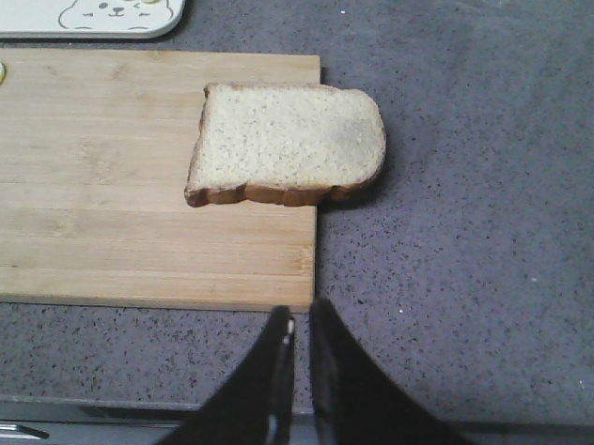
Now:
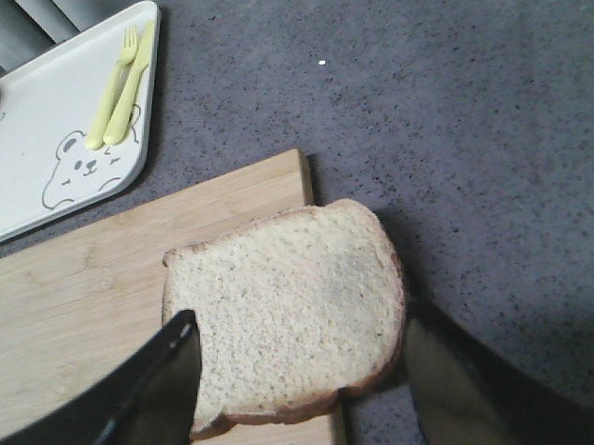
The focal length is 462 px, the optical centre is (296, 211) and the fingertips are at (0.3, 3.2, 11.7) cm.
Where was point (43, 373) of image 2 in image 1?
[62, 139]
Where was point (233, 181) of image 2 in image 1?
[261, 60]
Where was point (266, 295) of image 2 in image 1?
[289, 128]
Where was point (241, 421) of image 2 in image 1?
[253, 195]
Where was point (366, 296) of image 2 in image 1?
[361, 145]
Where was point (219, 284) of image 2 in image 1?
[252, 113]
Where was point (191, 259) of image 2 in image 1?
[229, 93]
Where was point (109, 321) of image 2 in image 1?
[136, 119]
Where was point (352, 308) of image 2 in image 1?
[350, 149]
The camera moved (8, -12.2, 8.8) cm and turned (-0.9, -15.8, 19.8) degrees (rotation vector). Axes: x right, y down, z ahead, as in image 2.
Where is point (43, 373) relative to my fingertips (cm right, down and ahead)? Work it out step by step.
In image 1: (62, 139)
Lens distortion: small
Without the rotation = (62, 139) rotated by (0.9, 15.8, -19.8) degrees = (193, 194)
Disparity in y = 194 - 373 = -179 px
Pixels from centre = 194 - 211 = -17 px
Depth = (focal length * move down - pixels from centre * move ahead) / disparity = (462 * (-12.2) - (-17) * 8.8) / (-179) = (-5636.4 - (-149.6)) / (-179) = -5486.8 / (-179) = 30.7 cm
Right of the camera ≈ -16.6 cm
Down from the camera ≈ 10.6 cm
From the fingertips = (right, down, depth) - fingertips = (-16.6, 10.6, 30.7) - (0.3, 3.2, 11.7) = (-16.9, 7.4, 19.0) cm
Between the fingers? no
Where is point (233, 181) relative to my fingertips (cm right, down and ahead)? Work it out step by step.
In image 1: (261, 60)
Lens distortion: small
Without the rotation = (261, 60) rotated by (0.9, 15.8, -19.8) degrees = (336, 51)
Disparity in y = 51 - 181 = -130 px
Pixels from centre = 51 - 211 = -160 px
Depth = (focal length * move down - pixels from centre * move ahead) / disparity = (462 * (-12.2) - (-160) * 8.8) / (-130) = (-5636.4 - (-1408)) / (-130) = -4228.4 / (-130) = 32.5 cm
Right of the camera = (x - centre x) * depth / focal length = (233 - 296) * 32.5 / 462 = -4.4 cm
Down from the camera = (y - centre y) * depth / focal length = (181 - 211) * 32.5 / 462 = -2.1 cm
From the fingertips = (right, down, depth) - fingertips = (-4.4, -2.1, 32.5) - (0.3, 3.2, 11.7) = (-4.7, -5.3, 20.8) cm
Between the fingers? no
